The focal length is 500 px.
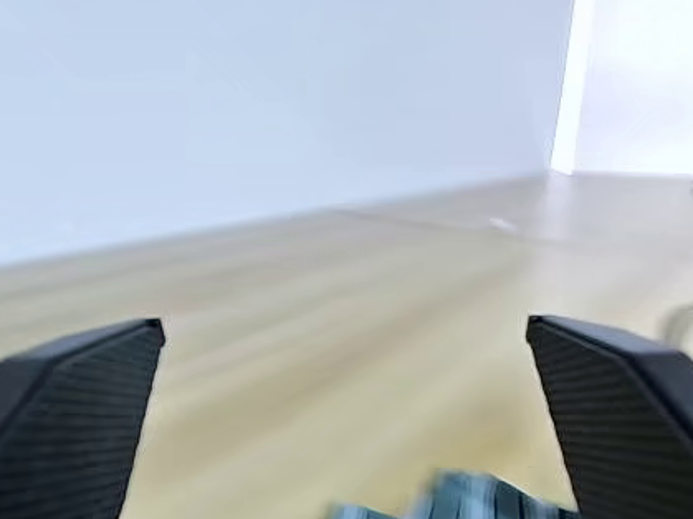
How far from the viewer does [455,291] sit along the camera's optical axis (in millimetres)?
547

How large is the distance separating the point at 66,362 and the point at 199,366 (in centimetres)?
31.9

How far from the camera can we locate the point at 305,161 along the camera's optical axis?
85.3 cm

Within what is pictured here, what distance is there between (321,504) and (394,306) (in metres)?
0.28

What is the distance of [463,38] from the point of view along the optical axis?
1.05 m

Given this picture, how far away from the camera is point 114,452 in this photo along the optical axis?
0.250ft

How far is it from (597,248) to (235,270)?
0.48 meters

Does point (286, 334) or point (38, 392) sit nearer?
point (38, 392)

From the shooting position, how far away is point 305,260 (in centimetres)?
66.3

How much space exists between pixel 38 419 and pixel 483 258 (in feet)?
2.18

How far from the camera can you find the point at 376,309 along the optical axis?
0.49 meters

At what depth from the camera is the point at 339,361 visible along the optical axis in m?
0.39

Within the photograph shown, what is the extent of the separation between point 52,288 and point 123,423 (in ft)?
1.76

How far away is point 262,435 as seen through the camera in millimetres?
291

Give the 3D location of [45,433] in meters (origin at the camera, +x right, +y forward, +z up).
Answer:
(-0.037, 0.057, -0.022)

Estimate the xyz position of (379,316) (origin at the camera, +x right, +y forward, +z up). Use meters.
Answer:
(0.031, 0.474, -0.054)

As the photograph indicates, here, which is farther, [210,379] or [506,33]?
[506,33]

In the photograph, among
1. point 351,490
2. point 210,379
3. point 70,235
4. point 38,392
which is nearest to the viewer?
point 38,392

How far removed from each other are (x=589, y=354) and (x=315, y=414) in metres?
0.26

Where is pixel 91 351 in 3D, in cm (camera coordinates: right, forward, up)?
(-3.7, 7.0, -1.3)

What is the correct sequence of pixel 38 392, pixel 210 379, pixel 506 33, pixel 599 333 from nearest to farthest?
pixel 38 392 < pixel 599 333 < pixel 210 379 < pixel 506 33

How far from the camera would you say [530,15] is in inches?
46.36
